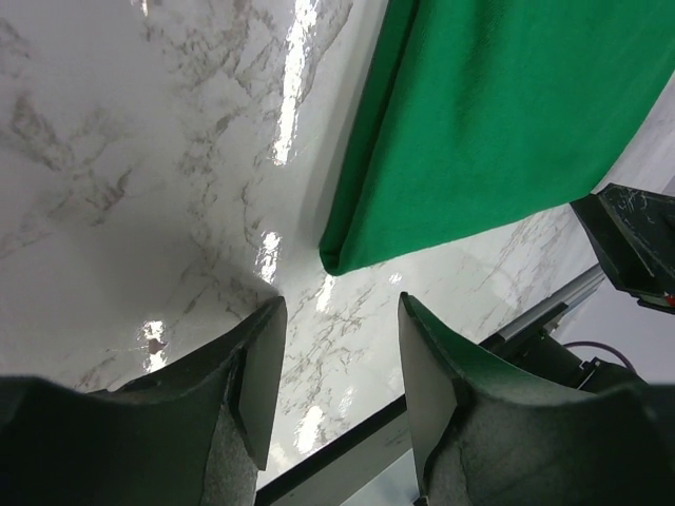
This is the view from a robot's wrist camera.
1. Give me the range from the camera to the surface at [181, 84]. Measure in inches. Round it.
3 in.
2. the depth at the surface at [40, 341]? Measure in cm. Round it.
10 cm or so.
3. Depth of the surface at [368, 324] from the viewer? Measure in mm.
Maybe 211 mm.
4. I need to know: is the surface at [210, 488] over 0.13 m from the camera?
No.
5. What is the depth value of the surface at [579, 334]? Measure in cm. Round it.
About 79 cm.
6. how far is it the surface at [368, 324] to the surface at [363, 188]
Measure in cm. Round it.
Roughly 10 cm in a straight line.
